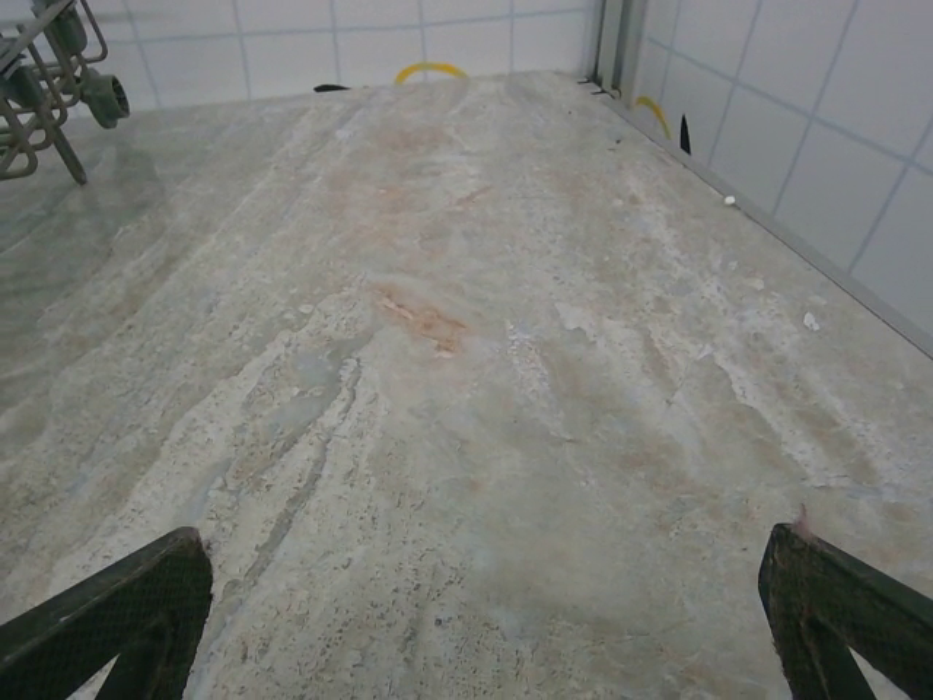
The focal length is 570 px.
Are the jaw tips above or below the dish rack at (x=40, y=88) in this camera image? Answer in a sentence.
The jaw tips appear below the dish rack at (x=40, y=88) in the camera image.
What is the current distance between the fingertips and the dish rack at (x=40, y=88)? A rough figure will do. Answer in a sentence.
The dish rack lies roughly 304 mm from the fingertips.
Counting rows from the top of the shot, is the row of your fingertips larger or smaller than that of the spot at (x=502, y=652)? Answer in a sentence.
The row number is smaller for the fingertips.
